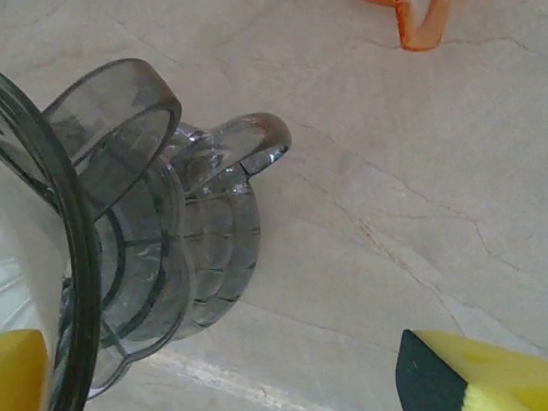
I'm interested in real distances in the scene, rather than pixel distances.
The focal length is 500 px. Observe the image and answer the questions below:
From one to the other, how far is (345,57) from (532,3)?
3.40 inches

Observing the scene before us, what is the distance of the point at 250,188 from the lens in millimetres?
251

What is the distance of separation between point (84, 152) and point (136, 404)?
0.683ft

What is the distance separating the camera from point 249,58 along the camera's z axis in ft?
0.836

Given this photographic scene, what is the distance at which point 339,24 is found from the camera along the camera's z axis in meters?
0.248

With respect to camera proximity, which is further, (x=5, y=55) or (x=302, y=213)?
(x=5, y=55)

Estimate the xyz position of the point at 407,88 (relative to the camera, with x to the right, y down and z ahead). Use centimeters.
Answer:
(6.4, -5.7, 24.5)

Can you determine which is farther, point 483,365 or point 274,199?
point 274,199

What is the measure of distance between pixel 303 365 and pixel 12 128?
0.197 meters

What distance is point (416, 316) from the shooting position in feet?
0.809

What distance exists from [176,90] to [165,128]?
15.8cm

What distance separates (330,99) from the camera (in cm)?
25.0

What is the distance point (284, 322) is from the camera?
255mm

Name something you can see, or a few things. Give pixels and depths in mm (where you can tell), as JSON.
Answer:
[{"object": "dripper", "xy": [114, 230]}, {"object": "bare pale marbled table", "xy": [476, 180], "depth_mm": 242}]

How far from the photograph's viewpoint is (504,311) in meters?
0.242

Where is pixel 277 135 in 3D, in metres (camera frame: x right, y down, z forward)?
(0.001, -0.027, 0.192)

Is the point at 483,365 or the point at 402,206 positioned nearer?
the point at 483,365

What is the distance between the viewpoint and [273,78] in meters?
0.253
